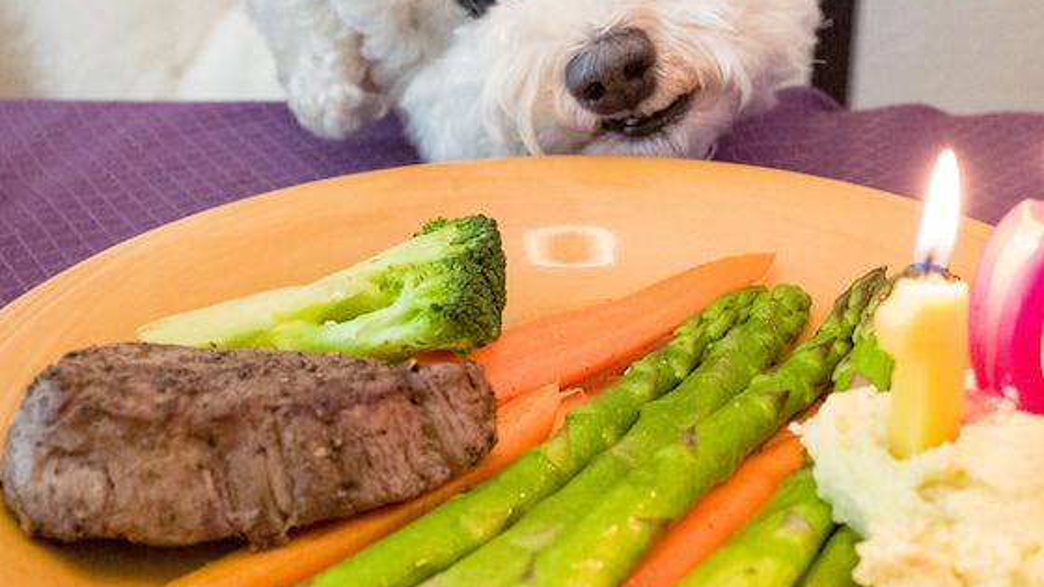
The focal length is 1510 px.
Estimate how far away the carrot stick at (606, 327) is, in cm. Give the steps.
Edge pixels: (475, 361), (773, 261)
True span ≈ 7.3 cm
Span in pixels = √((773 - 475)² + (361 - 261)²) = 314 px
Distance = focal length · true span / span in pixels = 1510 · 7.3 / 314 = 35.1 cm
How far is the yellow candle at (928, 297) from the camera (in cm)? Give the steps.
Edge pixels: (942, 150), (942, 446)
True span ≈ 5.1 cm
Span in pixels = 446 - 150 = 296 px
Distance = focal length · true span / span in pixels = 1510 · 5.1 / 296 = 26.0 cm
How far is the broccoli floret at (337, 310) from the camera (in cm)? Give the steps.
Edge pixels: (151, 342), (494, 219)
True span ≈ 8.3 cm
Span in pixels = √((494 - 151)² + (342 - 219)²) = 364 px
Distance = focal length · true span / span in pixels = 1510 · 8.3 / 364 = 34.4 cm
